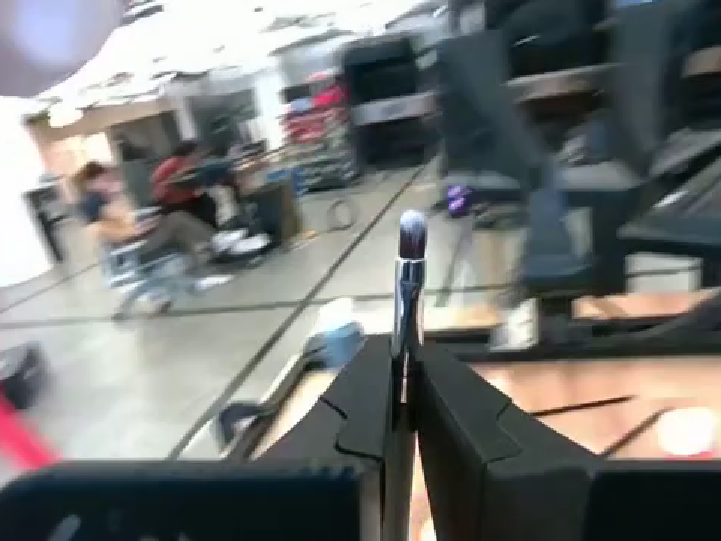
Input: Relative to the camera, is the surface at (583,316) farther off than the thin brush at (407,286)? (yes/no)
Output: Yes
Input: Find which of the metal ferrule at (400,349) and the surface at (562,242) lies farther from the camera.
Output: The surface at (562,242), by depth.
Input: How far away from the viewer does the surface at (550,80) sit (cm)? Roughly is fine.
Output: 22 cm.
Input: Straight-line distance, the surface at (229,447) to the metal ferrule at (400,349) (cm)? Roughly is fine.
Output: It comes to 56 cm.
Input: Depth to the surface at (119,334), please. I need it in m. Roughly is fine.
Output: About 3.38 m from the camera.
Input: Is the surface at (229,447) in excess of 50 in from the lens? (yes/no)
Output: No
